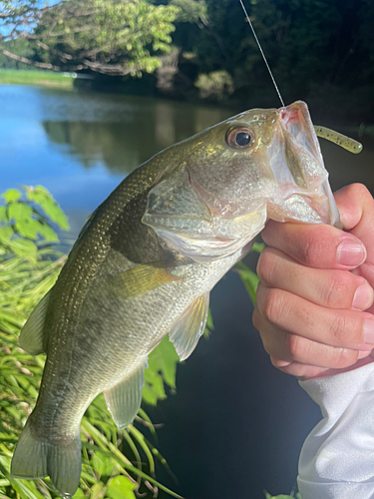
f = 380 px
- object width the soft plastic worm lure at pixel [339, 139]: 0.6 cm
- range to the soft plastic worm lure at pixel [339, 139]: 19.8 cm
